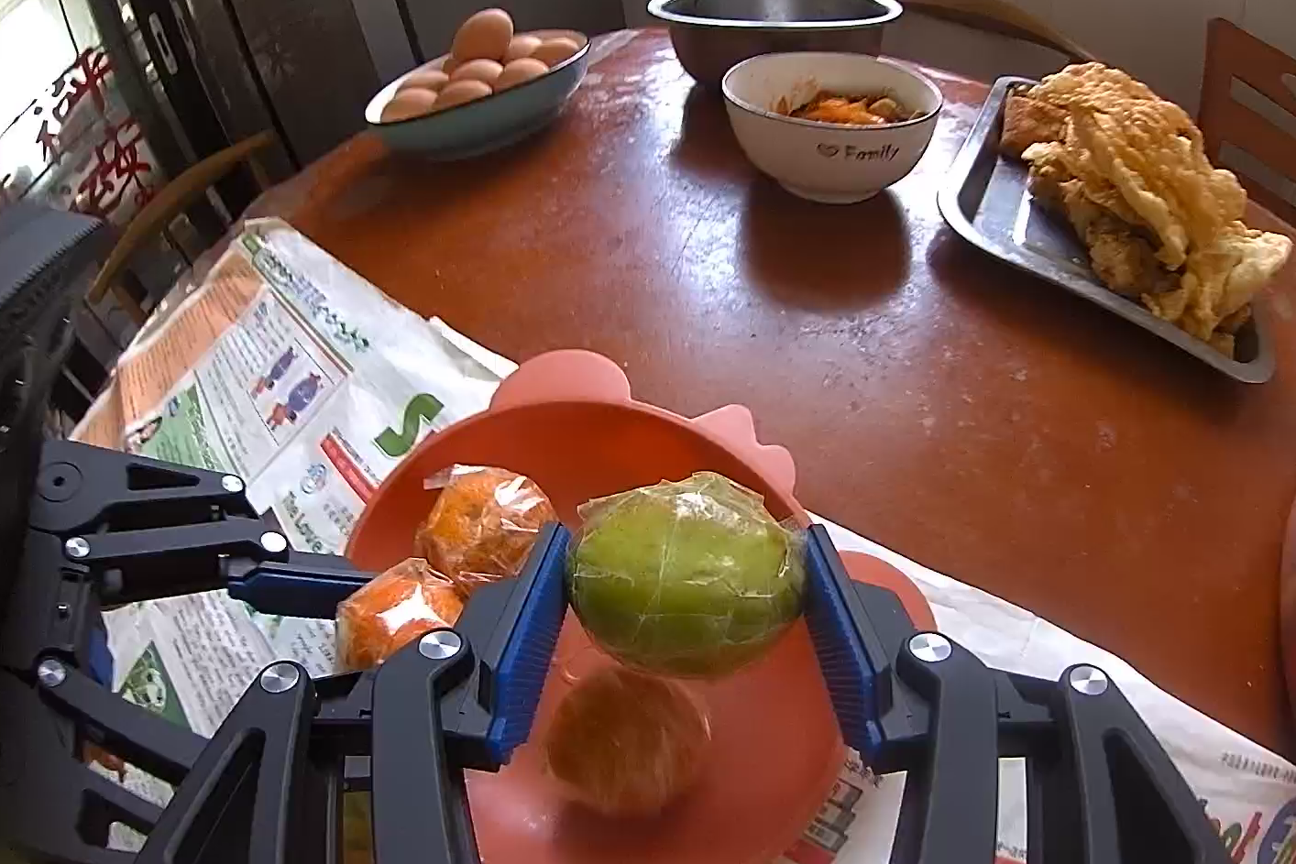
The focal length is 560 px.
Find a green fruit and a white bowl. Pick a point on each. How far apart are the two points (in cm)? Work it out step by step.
Green fruit: at (687, 578), depth ~ 9.7 cm
White bowl: at (819, 160), depth ~ 23.5 cm
Gap across the image ~ 15.4 cm
Depth gap = 23.5 - 9.7 = 13.8 cm
Distance = sqrt(gap across the image**2 + depth gap**2) = sqrt(15.4**2 + 13.8**2) = 20.7 cm
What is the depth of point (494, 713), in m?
0.07
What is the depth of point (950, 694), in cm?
6.4
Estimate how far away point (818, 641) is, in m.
0.10
